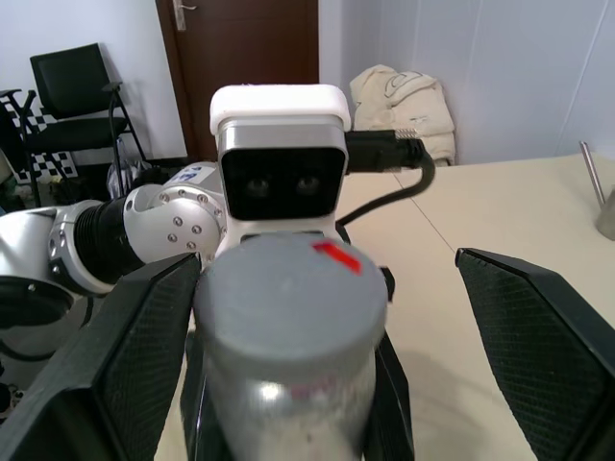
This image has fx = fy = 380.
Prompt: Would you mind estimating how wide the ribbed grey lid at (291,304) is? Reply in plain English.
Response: The ribbed grey lid at (291,304) is roughly 4.3 cm across.

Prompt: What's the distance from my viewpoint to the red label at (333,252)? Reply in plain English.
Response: From the viewpoint of this photo, the red label at (333,252) is 9.7 cm away.

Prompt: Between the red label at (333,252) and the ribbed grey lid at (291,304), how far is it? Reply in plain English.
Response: Going straight from the ribbed grey lid at (291,304) to the red label at (333,252) covers 2.3 cm.

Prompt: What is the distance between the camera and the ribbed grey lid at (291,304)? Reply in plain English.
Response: The camera is separated from the ribbed grey lid at (291,304) by 7.8 cm.

